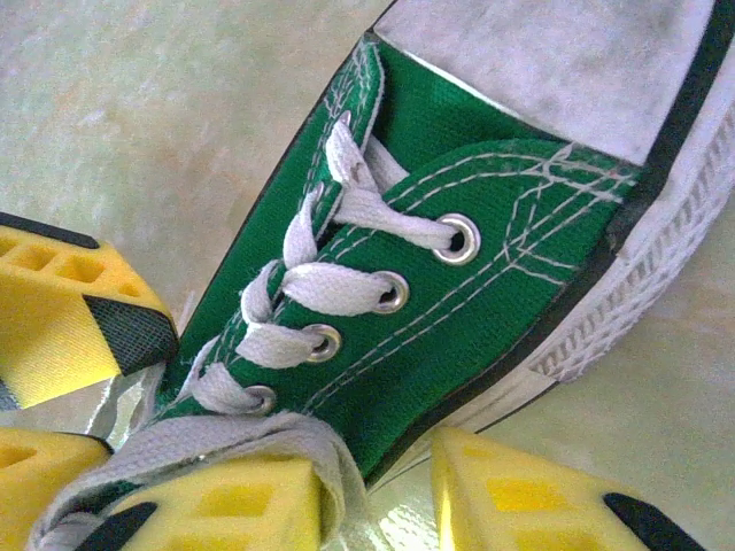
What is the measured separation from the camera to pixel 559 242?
2.71 inches

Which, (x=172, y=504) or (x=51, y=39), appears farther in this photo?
(x=51, y=39)

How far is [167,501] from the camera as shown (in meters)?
0.064

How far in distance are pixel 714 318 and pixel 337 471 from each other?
78mm

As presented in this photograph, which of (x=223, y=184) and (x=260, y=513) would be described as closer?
(x=260, y=513)

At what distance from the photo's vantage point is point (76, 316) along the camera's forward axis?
0.395ft

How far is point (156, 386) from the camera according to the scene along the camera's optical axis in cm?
13.1

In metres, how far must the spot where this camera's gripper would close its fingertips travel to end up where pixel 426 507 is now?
0.030

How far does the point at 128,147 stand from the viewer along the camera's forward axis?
0.732ft

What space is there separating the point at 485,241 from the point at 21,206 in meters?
0.329

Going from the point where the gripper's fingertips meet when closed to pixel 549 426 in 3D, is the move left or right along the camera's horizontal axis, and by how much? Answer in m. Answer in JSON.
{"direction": "right", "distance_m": 0.038}

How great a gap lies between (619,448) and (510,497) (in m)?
0.035

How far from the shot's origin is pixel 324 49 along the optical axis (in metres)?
0.158

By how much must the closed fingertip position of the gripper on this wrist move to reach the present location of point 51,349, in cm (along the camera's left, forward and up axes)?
(9.3, 3.4, 1.6)

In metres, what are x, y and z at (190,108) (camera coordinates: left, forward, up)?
(0.081, 0.199, 0.075)

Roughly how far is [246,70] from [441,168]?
0.142m

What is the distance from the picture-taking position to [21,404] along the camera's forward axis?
139mm

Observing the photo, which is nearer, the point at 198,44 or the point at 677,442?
the point at 677,442

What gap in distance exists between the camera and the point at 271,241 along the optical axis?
111 mm

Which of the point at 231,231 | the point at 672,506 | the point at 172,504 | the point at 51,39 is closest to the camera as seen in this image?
the point at 172,504

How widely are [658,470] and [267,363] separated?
79 millimetres

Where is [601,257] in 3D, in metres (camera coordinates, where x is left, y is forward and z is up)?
(-0.035, 0.068, 0.003)

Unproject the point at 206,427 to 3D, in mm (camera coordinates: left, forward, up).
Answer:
(29, 79, -27)

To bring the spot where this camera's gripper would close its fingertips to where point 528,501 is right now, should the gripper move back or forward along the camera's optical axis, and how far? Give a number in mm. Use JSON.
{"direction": "back", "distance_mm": 22}

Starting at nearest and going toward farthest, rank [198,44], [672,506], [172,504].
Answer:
[172,504] < [672,506] < [198,44]

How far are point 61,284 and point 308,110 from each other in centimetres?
9.4

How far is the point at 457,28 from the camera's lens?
80mm
